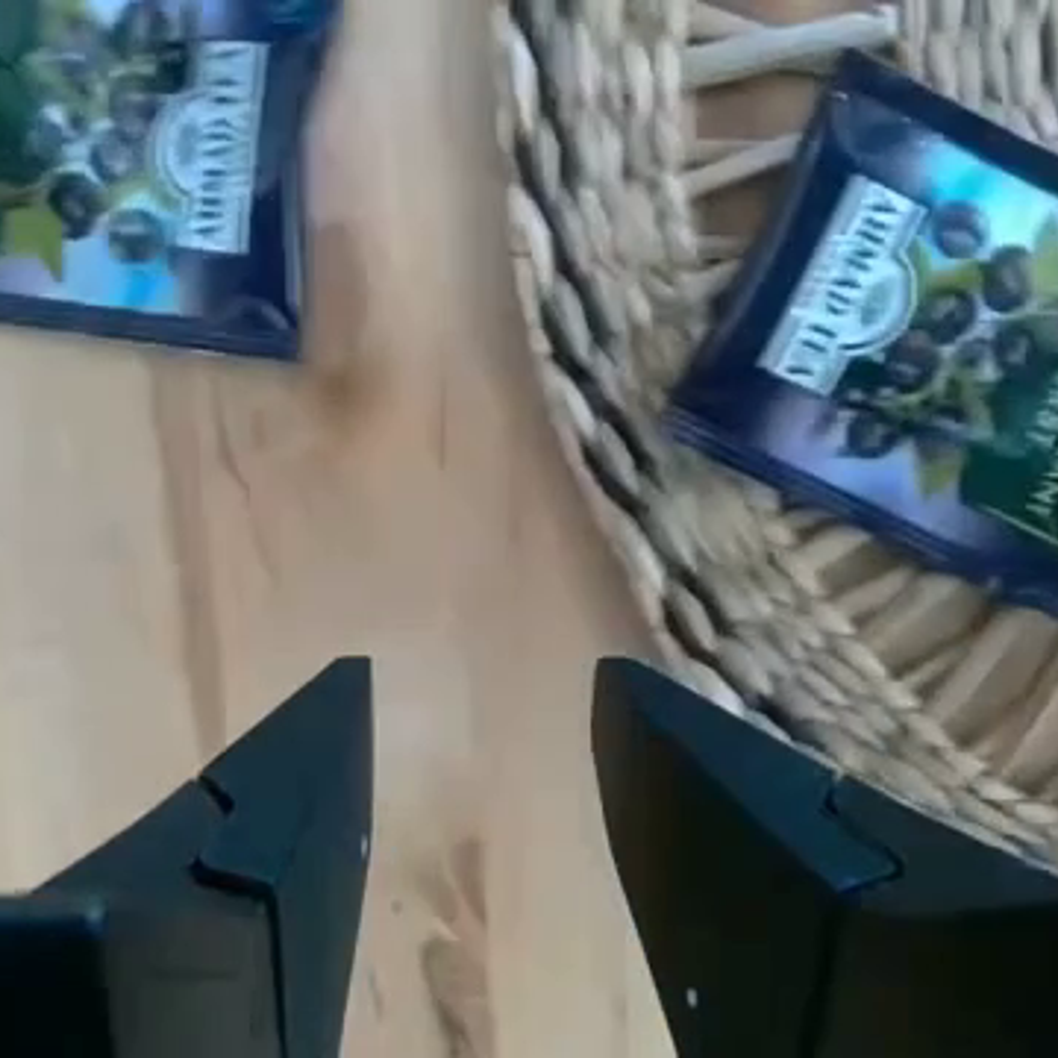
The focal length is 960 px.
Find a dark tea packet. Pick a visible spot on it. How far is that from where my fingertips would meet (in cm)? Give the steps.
Where the fingertips would meet: at (503, 694), depth ≈ 10.9 cm
Dark tea packet: at (983, 307), depth ≈ 14.9 cm
Ahead = object depth - fingertip depth = 14.9 - 10.9 = 4.0 cm
Right of the fingertips ≈ 7.9 cm
Down from the fingertips ≈ -5.4 cm
Straight-line distance = sqrt(ahead^2 + right^2 + down^2) = sqrt(4.0^2 + 7.9^2 + (-5.4)^2) = 10.4 cm
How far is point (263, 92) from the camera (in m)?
0.150
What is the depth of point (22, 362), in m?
0.160
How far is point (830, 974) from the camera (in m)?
0.060
